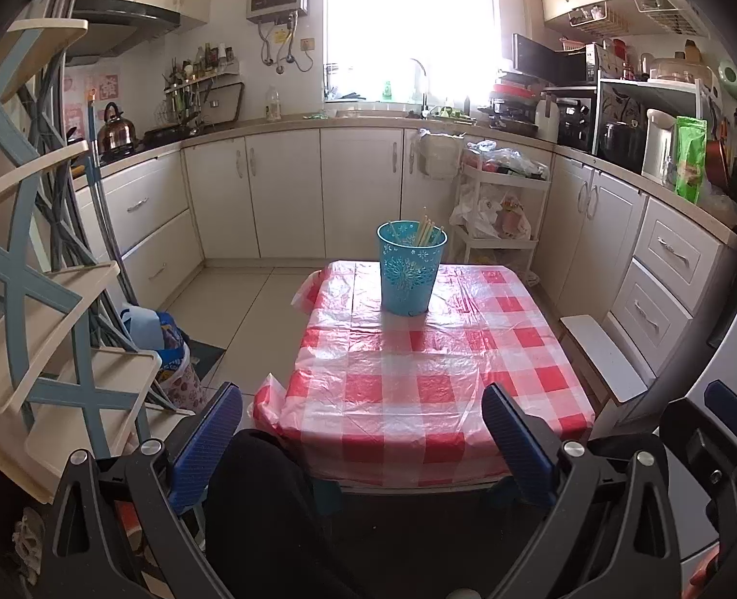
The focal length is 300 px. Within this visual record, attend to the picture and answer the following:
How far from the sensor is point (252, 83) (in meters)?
1.415

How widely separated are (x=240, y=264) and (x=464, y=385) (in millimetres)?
1487

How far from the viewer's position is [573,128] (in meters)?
1.081

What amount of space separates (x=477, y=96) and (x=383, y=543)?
2.197 metres

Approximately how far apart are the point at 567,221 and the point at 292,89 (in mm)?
1693

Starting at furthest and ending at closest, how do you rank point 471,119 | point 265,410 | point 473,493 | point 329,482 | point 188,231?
point 188,231, point 471,119, point 473,493, point 329,482, point 265,410

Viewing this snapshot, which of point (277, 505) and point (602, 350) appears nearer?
point (277, 505)

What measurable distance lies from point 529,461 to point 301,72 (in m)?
2.009

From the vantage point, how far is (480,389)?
0.441 m

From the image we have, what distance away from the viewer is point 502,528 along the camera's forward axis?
1.789 ft

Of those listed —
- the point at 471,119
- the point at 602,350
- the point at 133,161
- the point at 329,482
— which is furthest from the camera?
the point at 471,119

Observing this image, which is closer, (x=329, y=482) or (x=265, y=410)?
(x=265, y=410)

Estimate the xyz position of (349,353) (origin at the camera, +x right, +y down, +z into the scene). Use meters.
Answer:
(-0.033, 0.093, 0.504)

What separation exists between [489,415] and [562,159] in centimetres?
145.3

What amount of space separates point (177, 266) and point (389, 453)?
144.9cm

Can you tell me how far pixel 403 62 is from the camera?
55.38 inches

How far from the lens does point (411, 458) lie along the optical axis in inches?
14.44

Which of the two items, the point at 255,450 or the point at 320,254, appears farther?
the point at 320,254

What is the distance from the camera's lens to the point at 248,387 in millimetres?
950

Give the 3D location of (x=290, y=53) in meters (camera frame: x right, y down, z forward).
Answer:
(-0.463, -1.511, 1.313)

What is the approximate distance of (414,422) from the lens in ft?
1.278

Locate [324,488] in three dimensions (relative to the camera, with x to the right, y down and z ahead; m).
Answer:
(-0.090, 0.394, 0.529)

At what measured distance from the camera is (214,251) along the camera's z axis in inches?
60.91
